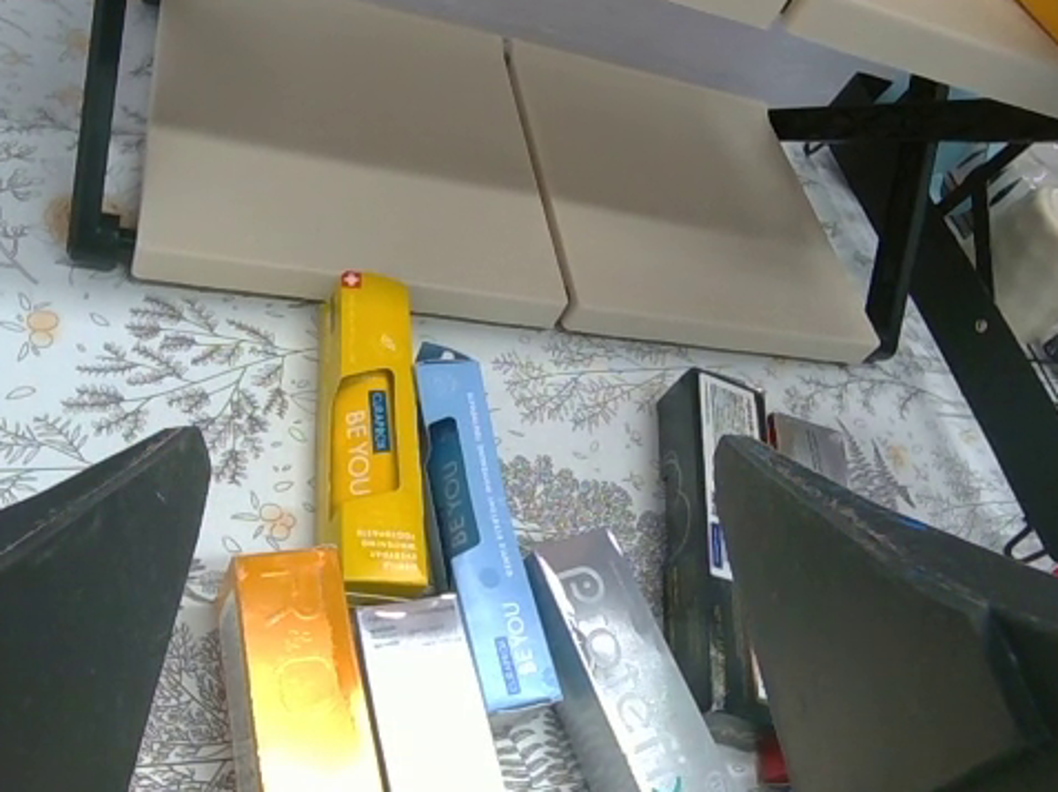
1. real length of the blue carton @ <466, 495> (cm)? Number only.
17.0
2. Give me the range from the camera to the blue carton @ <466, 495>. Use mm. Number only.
380
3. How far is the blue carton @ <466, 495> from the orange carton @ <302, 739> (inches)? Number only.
4.9
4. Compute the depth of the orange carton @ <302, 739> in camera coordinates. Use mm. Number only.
291
